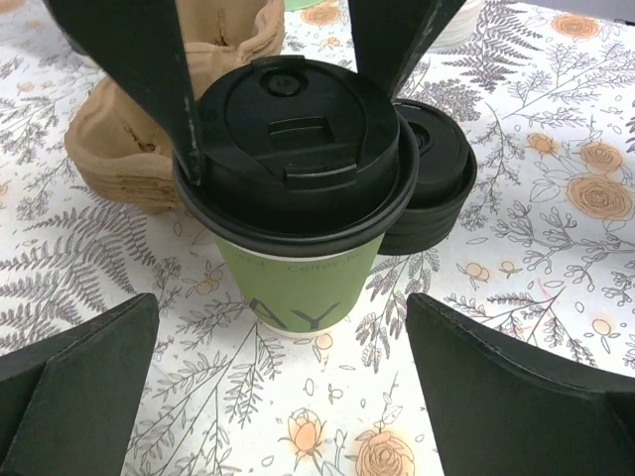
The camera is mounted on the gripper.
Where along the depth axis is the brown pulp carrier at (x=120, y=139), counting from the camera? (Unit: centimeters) Its depth is about 25.4 centimeters.
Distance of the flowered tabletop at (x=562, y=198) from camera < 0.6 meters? yes
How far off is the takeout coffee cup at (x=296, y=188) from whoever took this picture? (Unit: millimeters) The camera is 126 millimeters from the takeout coffee cup at (x=296, y=188).
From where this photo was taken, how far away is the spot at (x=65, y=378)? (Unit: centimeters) Estimated at 8.3 centimeters.
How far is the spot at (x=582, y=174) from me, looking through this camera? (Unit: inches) 11.9 inches, roughly.
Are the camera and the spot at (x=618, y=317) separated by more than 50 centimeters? no
